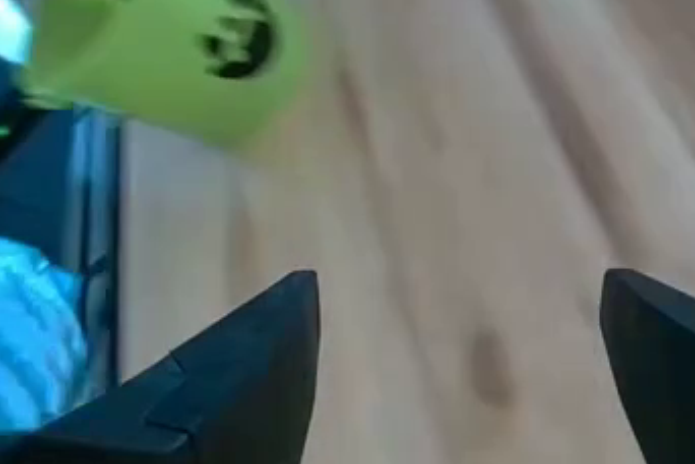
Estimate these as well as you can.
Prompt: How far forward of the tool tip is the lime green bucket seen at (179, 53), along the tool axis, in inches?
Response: 10.2

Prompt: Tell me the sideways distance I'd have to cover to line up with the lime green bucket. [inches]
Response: left 5.3

